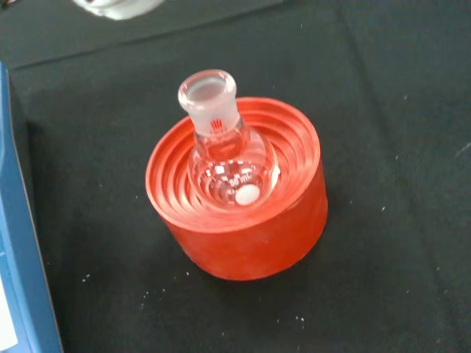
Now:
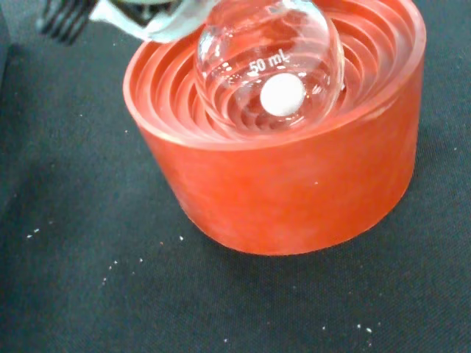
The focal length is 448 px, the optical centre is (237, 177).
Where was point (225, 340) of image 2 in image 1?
[223, 333]
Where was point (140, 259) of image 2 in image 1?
[163, 290]
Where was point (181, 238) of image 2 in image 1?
[187, 273]
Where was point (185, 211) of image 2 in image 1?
[188, 256]
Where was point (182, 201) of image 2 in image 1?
[187, 251]
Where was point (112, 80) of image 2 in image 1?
[118, 154]
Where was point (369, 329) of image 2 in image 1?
[302, 319]
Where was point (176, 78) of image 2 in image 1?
[176, 170]
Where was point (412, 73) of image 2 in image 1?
[311, 179]
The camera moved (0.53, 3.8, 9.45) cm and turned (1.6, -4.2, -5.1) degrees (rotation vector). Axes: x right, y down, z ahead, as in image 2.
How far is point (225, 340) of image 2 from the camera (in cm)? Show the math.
In image 1: (223, 333)
Lens distortion: small
With the camera's turn undone = (223, 333) rotated by (-1.6, 4.2, 5.1) degrees = (241, 347)
Parallax in x = 241 − 225 = 16 px
Pixels from centre = 241 − 237 = 4 px
Depth = (focal length × move right − pixels from centre × move ahead) ÷ parallax = (448 × 0.53 − 4 × 9.45) ÷ 16 = (237.44 − 37.8) ÷ 16 = 199.64 ÷ 16 = 12.5 cm
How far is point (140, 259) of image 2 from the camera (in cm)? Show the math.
In image 1: (163, 290)
Lens distortion: small
With the camera's turn undone = (163, 290) rotated by (-1.6, 4.2, 5.1) degrees = (186, 297)
Parallax in x = 186 − 140 = 46 px
Pixels from centre = 186 − 237 = -51 px
Depth = (focal length × move right − pixels from centre × move ahead) ÷ parallax = (448 × 0.53 − (-51) × 9.45) ÷ 46 = (237.44 − (-481.95)) ÷ 46 = 719.39 ÷ 46 = 15.6 cm
